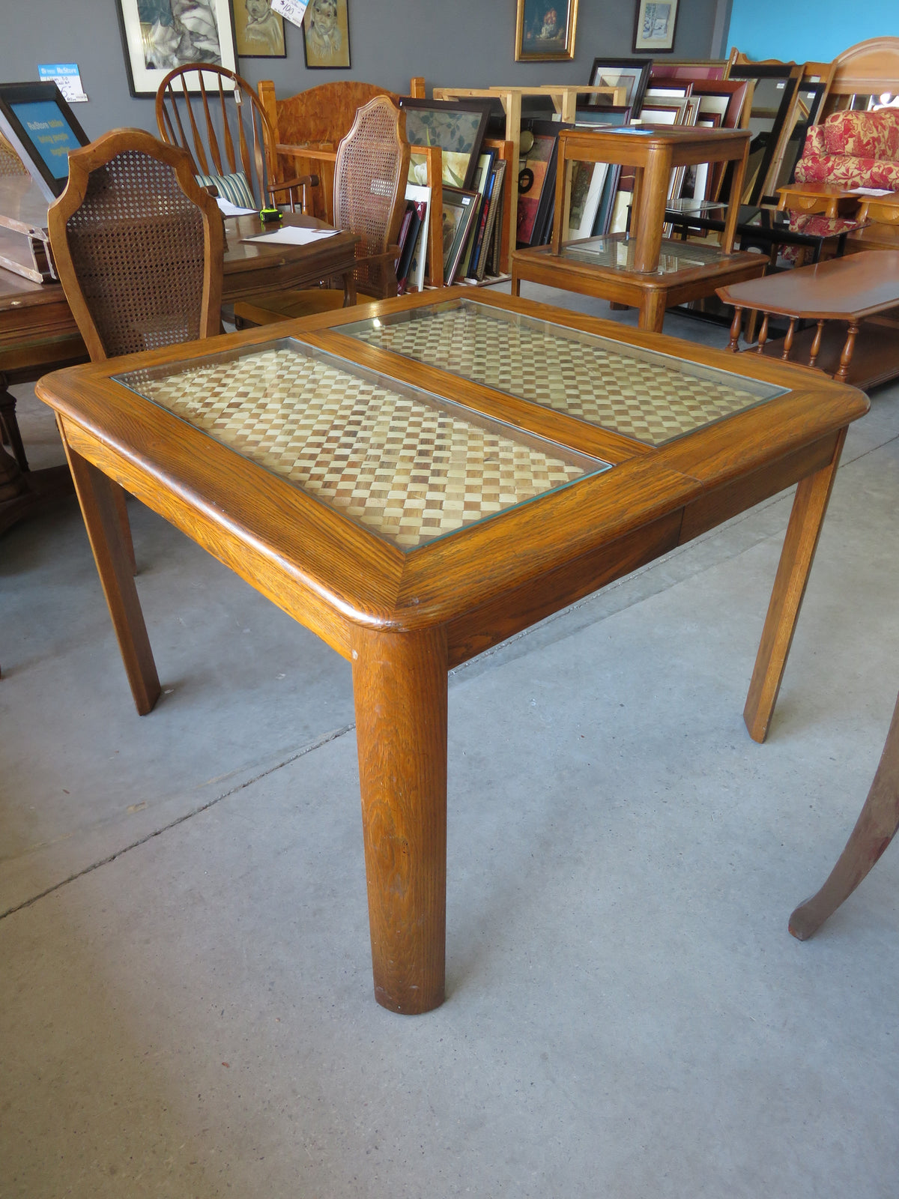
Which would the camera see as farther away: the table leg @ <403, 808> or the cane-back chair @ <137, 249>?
the cane-back chair
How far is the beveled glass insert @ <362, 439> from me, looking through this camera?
about 2.01 metres
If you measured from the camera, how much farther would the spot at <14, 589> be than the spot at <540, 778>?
about 0.73 metres
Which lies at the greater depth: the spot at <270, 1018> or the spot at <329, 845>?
the spot at <329, 845>
